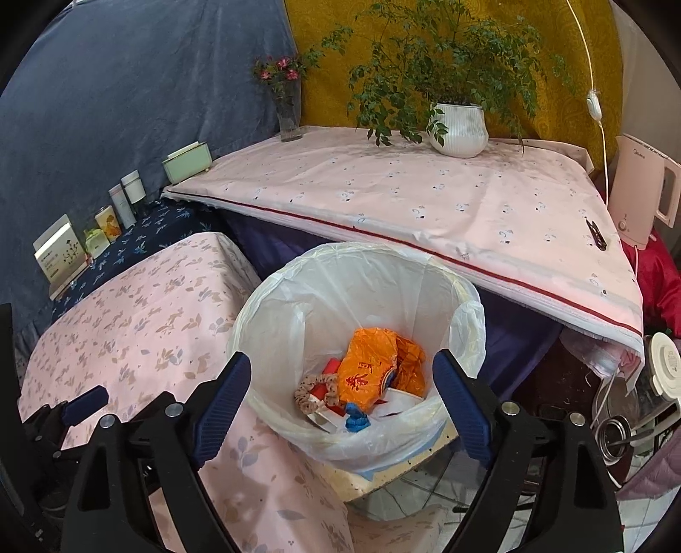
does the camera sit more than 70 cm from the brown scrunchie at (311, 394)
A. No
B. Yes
A
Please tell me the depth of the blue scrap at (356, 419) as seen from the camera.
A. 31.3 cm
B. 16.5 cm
A
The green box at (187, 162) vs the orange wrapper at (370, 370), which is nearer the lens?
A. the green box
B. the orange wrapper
B
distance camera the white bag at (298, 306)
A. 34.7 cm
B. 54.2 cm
A
